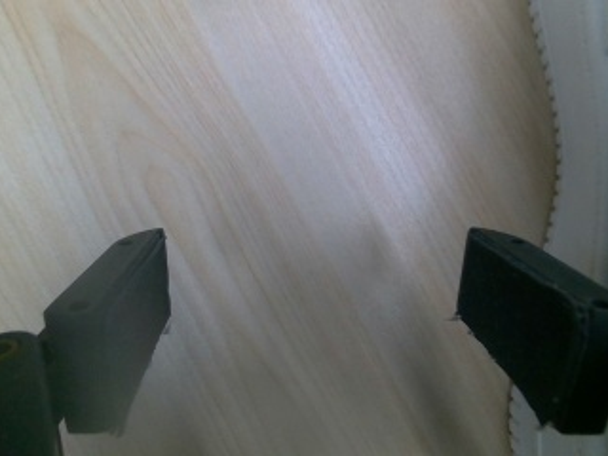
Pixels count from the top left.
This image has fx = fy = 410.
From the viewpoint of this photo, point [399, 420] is 145 millimeters away.
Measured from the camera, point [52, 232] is 129 millimeters away.
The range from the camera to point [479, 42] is 137 millimeters.
